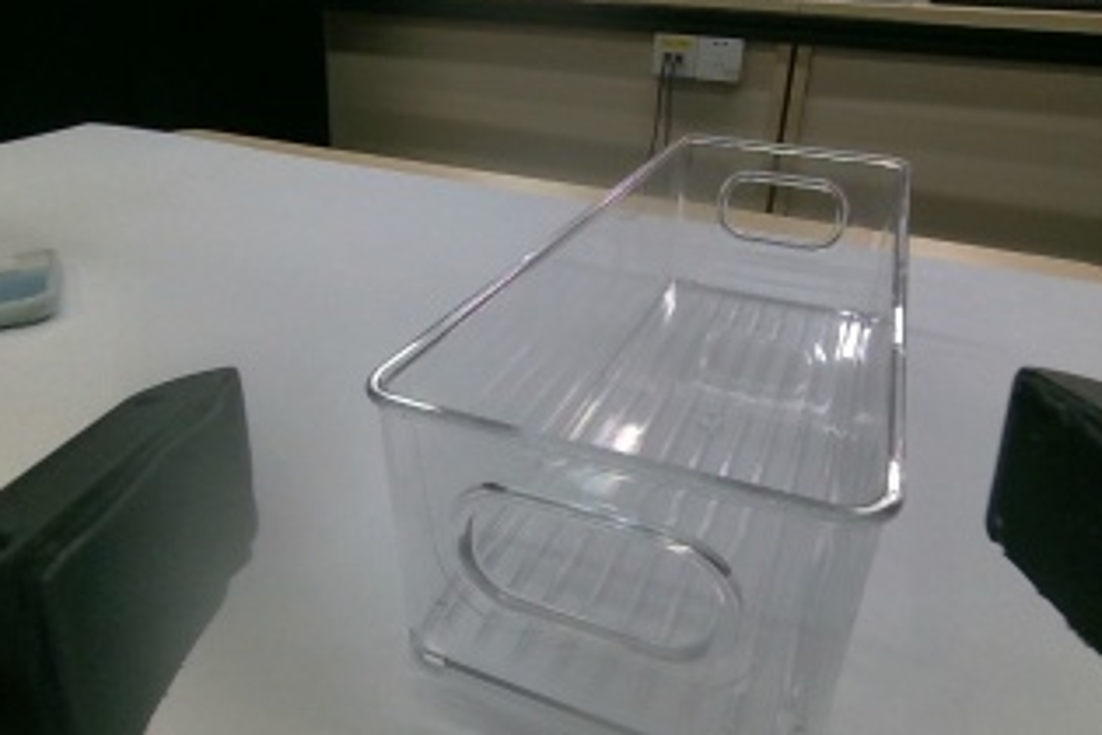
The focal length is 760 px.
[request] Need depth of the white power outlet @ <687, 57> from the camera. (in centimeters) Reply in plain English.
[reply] Its depth is about 147.5 cm.
